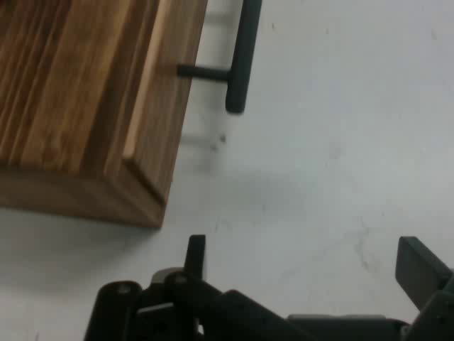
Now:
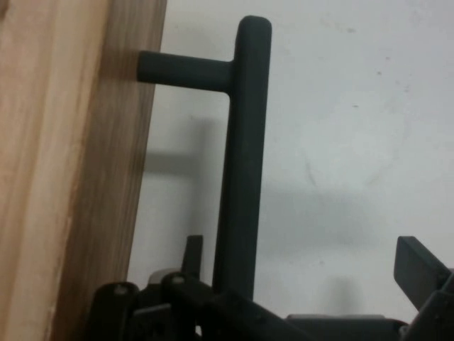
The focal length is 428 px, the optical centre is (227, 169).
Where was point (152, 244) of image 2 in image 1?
[337, 73]
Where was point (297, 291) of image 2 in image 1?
[428, 98]
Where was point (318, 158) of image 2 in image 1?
[438, 28]
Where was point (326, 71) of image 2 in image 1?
out of view
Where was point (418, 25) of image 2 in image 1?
out of view
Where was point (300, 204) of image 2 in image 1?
[428, 53]
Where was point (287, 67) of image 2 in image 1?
out of view
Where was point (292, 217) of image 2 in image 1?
[423, 60]
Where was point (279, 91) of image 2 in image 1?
out of view
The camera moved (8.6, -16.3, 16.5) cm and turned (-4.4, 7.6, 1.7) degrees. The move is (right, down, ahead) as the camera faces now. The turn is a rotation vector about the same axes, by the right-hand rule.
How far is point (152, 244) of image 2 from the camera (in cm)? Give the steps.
Match in image 1: (337, 73)
Lens distortion: small
With the camera's turn undone = (337, 73) rotated by (4.4, -7.6, -1.7) degrees = (276, 38)
Disparity in y = 38 - 244 = -206 px
Pixels from centre = 38 - 169 = -131 px
Depth = (focal length * move down - pixels from centre * move ahead) / disparity = (428 * (-16.3) - (-131) * 16.5) / (-206) = (-6976.4 - (-2161.5)) / (-206) = -4814.9 / (-206) = 23.4 cm
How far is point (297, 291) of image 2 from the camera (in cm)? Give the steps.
Match in image 1: (428, 98)
Lens distortion: small
With the camera's turn undone = (428, 98) rotated by (4.4, -7.6, -1.7) degrees = (362, 63)
Disparity in y = 63 - 291 = -228 px
Pixels from centre = 63 - 169 = -106 px
Depth = (focal length * move down - pixels from centre * move ahead) / disparity = (428 * (-16.3) - (-106) * 16.5) / (-228) = (-6976.4 - (-1749)) / (-228) = -5227.4 / (-228) = 22.9 cm
